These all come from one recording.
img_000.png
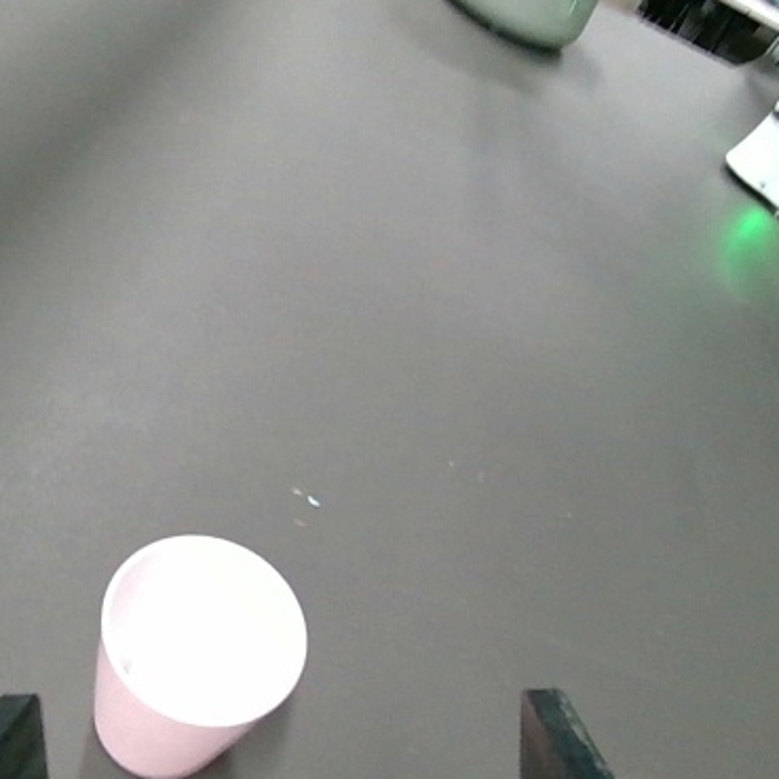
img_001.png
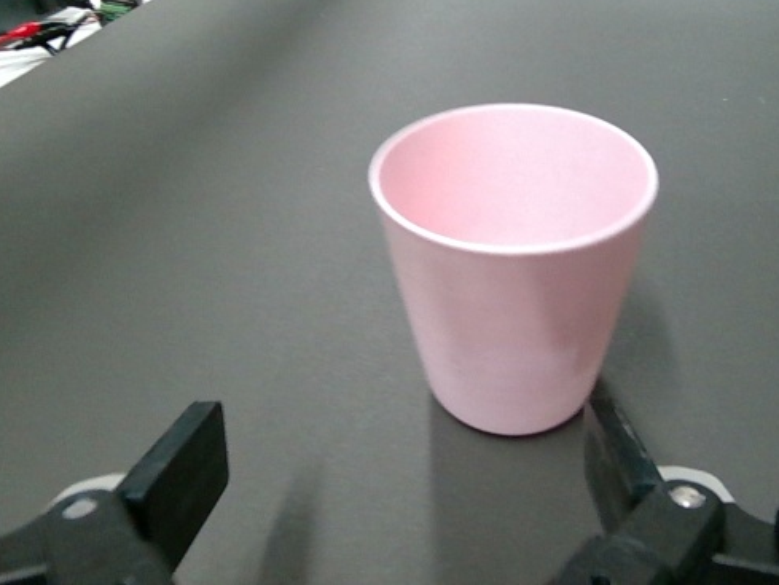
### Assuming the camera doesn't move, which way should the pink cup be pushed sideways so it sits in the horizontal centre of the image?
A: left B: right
A

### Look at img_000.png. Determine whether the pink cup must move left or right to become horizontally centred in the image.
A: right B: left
A

